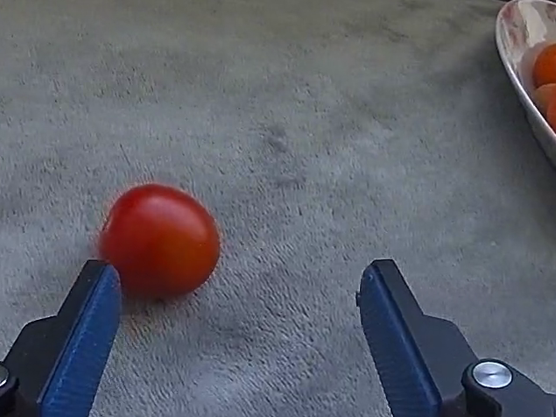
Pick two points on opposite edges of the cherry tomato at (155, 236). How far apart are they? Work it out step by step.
Physical size ≈ 3.2 cm
Edge pixels: (125, 191), (192, 290)
Apparent size = √((192 − 125)² + (290 − 191)²) = 120 px
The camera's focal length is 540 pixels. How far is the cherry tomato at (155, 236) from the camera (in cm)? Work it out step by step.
Distance from the camera = focal length × physical size / apparent size = 540 × 3.2 / 120 = 14.4 cm
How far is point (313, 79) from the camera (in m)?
0.226
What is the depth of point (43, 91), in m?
0.184
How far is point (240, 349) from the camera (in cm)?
14.3
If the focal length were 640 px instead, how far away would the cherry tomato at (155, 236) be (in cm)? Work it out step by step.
Distance from the camera = focal length × physical size / apparent size = 640 × 3.2 / 120 = 17.1 cm
